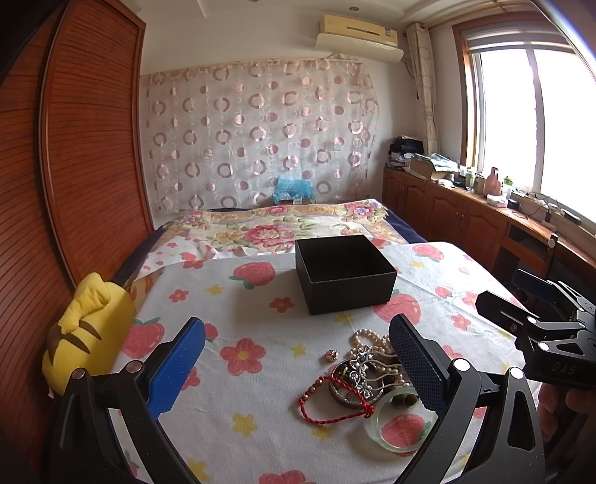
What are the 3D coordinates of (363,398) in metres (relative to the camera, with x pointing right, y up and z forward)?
(0.063, -0.140, 0.182)

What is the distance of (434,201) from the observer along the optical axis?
1550mm

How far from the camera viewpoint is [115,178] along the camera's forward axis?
785 millimetres

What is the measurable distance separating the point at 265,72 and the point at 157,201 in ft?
5.32

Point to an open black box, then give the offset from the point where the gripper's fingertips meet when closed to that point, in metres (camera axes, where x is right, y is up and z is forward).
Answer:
[344,271], offset (0.085, 0.001, 0.274)

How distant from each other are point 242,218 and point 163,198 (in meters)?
1.17

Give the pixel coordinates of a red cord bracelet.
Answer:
(320, 417)

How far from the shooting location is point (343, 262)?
40.9 cm

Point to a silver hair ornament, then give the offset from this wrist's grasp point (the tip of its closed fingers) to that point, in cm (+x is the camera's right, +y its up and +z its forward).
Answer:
(367,366), offset (7.6, -9.0, 9.0)

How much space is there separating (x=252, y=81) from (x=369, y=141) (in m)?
1.27

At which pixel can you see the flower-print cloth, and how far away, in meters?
(241, 298), 0.345 meters

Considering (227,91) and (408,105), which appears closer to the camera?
(227,91)

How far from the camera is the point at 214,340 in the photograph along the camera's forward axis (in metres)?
0.27

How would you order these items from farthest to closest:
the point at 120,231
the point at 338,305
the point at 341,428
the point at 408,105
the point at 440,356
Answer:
the point at 408,105 → the point at 120,231 → the point at 338,305 → the point at 341,428 → the point at 440,356

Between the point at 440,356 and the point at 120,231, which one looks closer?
the point at 440,356

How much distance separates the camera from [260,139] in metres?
1.91

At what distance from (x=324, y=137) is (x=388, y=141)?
0.71m

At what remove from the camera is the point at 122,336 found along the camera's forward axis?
0.43 m

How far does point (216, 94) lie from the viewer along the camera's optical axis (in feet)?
5.29

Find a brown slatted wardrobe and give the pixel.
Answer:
(74, 167)

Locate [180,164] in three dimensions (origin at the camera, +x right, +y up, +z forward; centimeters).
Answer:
(-110.5, 83.7, 185.5)

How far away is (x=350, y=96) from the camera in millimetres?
1791

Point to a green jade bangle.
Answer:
(380, 432)
